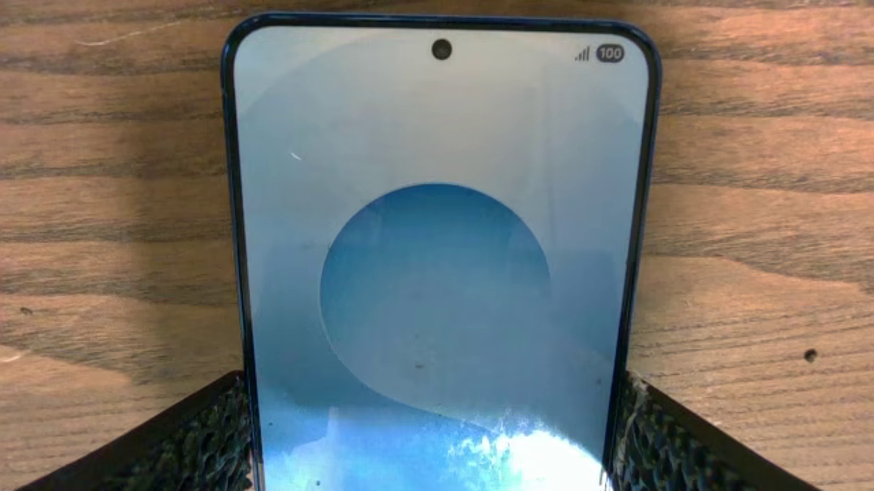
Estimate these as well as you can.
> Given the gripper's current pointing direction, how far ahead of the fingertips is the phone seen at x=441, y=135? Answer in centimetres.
0.5 cm.
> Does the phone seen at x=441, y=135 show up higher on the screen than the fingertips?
Yes.
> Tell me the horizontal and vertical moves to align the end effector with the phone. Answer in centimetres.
0.1 cm right; 5.6 cm up.
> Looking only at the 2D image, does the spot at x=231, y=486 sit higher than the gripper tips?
No.
